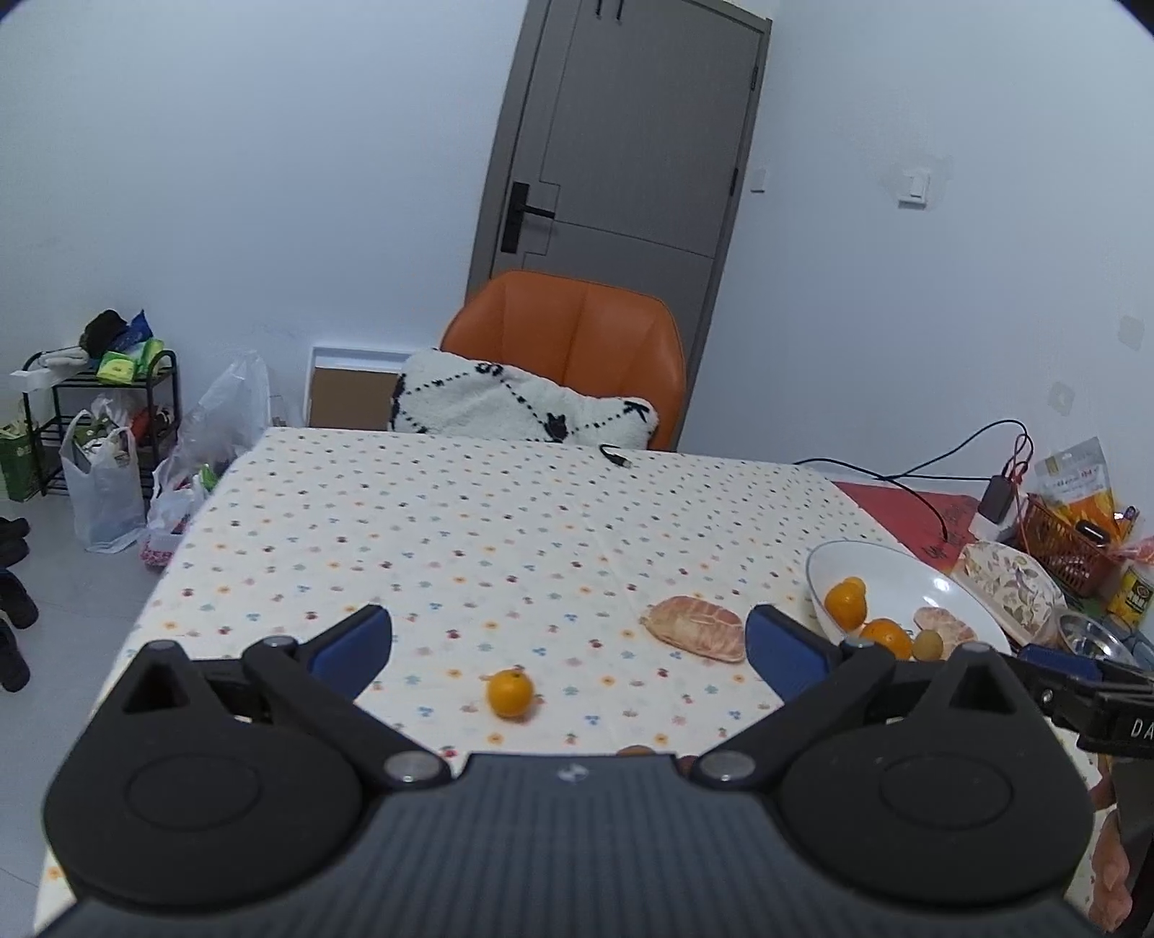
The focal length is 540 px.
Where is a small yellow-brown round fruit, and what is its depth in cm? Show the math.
Location: (511, 688)
Opposite edges: (486, 693), (534, 693)
Span in the image = 534 - 486 = 48 px
True span: about 2.5 cm
Depth = focal length * true span / span in the image = 540 * 2.5 / 48 = 28.1 cm
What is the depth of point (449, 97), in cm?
133.8
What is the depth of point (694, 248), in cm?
176.2
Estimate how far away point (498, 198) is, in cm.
152.8
